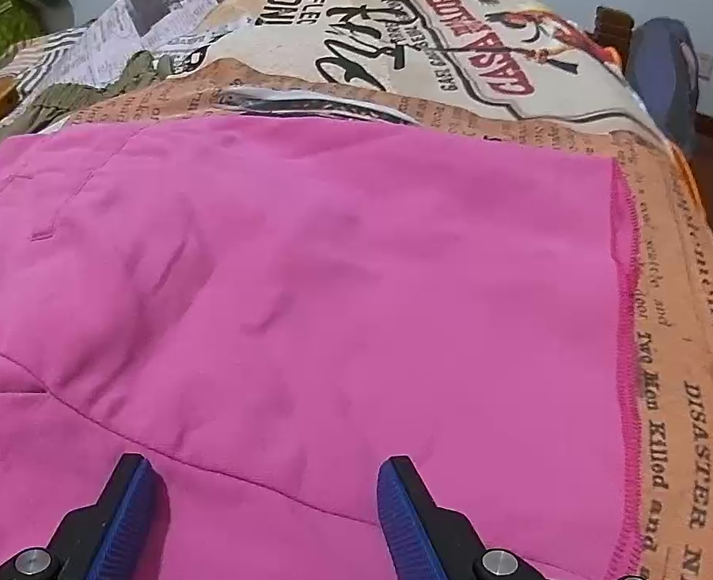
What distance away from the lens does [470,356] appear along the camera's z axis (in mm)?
167

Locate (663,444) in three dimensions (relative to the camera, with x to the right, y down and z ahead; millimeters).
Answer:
(120, 52, 153)

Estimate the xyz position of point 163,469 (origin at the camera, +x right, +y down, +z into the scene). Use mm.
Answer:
(-48, 45, 109)

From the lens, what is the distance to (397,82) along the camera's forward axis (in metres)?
0.346

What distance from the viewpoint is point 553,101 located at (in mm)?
333

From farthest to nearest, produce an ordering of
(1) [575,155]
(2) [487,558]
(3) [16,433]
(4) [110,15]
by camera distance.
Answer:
(4) [110,15] > (1) [575,155] > (3) [16,433] > (2) [487,558]

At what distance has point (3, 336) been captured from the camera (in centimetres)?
11.5

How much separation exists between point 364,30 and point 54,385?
444mm

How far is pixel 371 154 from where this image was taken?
0.787ft

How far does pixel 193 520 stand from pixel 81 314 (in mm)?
71

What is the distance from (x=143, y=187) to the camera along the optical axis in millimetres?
186

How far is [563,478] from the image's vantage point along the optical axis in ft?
0.447

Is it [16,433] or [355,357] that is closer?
[16,433]

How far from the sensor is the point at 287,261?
180mm

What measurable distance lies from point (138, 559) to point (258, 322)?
0.286 ft

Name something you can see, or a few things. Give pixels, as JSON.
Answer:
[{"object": "bed", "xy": [697, 426]}]

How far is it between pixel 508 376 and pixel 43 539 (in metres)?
0.150

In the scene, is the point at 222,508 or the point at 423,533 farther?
the point at 222,508
